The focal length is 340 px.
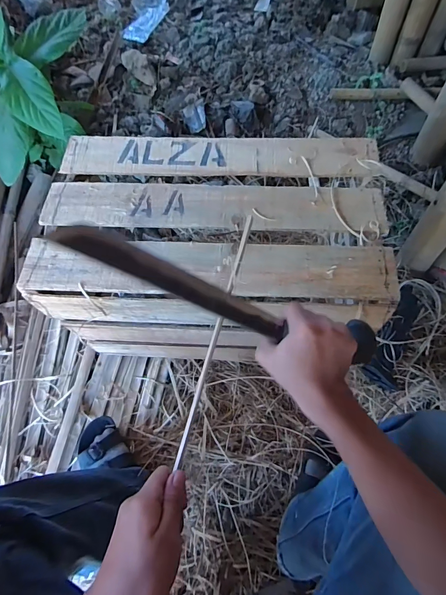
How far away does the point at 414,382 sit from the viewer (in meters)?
0.69

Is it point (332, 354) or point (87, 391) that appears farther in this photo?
point (87, 391)

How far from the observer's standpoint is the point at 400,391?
697 mm

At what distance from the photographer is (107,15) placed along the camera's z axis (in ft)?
4.77

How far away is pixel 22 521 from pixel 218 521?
0.40 meters

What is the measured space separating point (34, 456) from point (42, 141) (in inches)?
37.07

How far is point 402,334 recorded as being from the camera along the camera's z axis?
30.73 inches

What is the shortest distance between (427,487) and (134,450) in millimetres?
615

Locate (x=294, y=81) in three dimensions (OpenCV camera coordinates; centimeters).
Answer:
(27.2, -82.1, 129.9)

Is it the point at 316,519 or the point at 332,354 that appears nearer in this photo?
the point at 332,354

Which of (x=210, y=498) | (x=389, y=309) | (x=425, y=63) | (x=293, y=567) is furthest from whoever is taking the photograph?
(x=425, y=63)

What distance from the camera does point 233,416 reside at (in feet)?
2.56

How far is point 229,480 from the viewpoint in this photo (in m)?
0.70

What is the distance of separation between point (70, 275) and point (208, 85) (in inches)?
44.22

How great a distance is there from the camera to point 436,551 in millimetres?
301

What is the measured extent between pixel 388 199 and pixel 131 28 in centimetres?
124.7

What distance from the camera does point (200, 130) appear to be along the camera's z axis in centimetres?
121.2

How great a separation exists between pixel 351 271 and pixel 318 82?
3.597ft

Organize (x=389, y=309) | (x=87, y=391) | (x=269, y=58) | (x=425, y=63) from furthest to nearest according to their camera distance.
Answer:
1. (x=269, y=58)
2. (x=425, y=63)
3. (x=87, y=391)
4. (x=389, y=309)

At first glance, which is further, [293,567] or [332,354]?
[293,567]

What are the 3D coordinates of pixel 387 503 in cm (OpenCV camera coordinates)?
(16.0, 20.0, 33.2)

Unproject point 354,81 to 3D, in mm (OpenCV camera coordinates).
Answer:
(479, -783, 1242)

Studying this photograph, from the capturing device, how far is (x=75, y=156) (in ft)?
2.13
